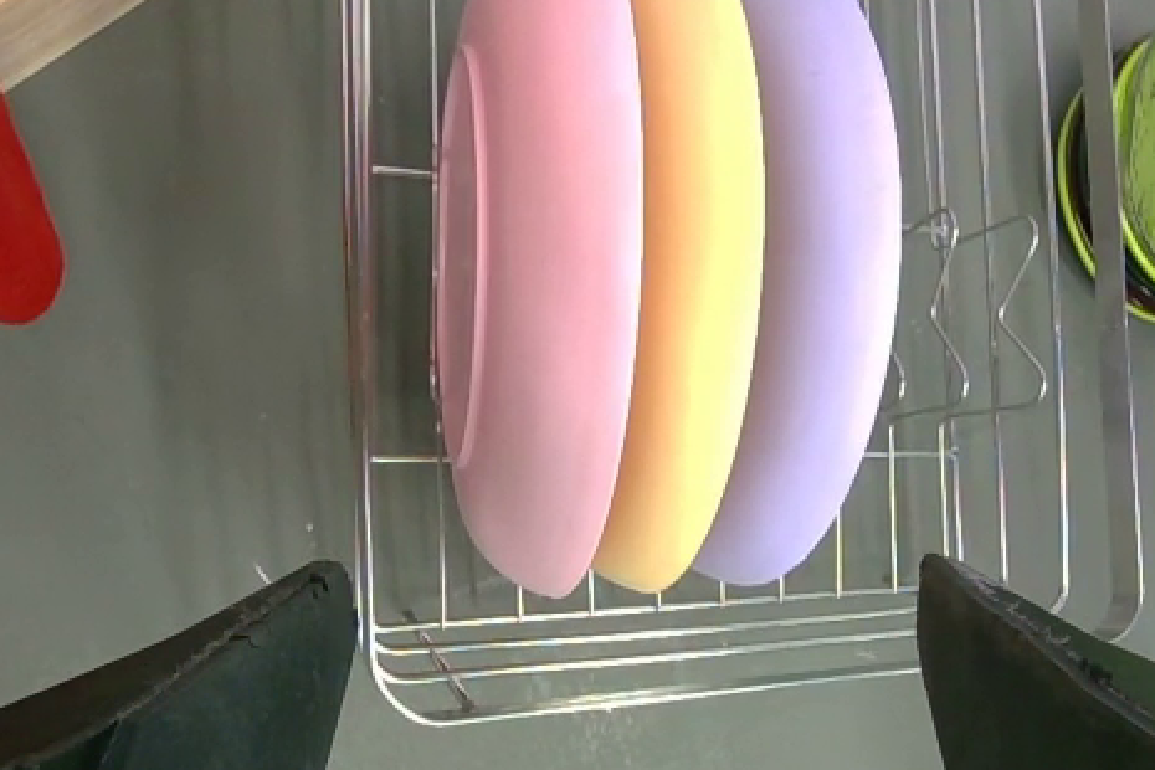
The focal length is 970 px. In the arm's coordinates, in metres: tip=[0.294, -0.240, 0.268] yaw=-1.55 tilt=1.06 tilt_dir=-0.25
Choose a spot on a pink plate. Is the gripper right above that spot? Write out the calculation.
Pink plate: pixel (542, 137)
Going straight down, the gripper lands at: (364, 579)
Error right in the image ≈ 0.003 m
Error up in the image ≈ 0.095 m
Image right, in the arm's axes = (cos(yaw), sin(yaw)) = (cos(-1.55), sin(-1.55)) = (0.021, -1.000)
Image up, in the arm's axes = (-sin(yaw), cos(yaw)) = (1.000, 0.021)
Move = error right × image right + error up × image up = 0.003 × (0.021, -1.000) + 0.095 × (1.000, 0.021) = (0.095, -0.001) m
New position = tip + move = (0.294, -0.240) + (0.095, -0.001) = (0.389, -0.241) m
Length of the move = √(0.095² + (-0.001)²) = 0.095 m
Lined up (within 0.02 m)? 0.095 ≥ 0.02, so no
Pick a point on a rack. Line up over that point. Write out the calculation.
Rack: pixel (967, 478)
Going straight down, the gripper lands at: (364, 579)
Error right in the image ≈ 0.303 m
Error up in the image ≈ 0.052 m
Image right, in the arm's axes = (cos(yaw), sin(yaw)) = (cos(-1.55), sin(-1.55)) = (0.021, -1.000)
Image up, in the arm's axes = (-sin(yaw), cos(yaw)) = (1.000, 0.021)
Move = error right × image right + error up × image up = 0.303 × (0.021, -1.000) + 0.052 × (1.000, 0.021) = (0.058, -0.302) m
New position = tip + move = (0.294, -0.240) + (0.058, -0.302) = (0.352, -0.542) m
Length of the move = √(0.058² + (-0.302)²) = 0.308 m
Lined up already (within 0.02 m)? 0.308 ≥ 0.02, so no
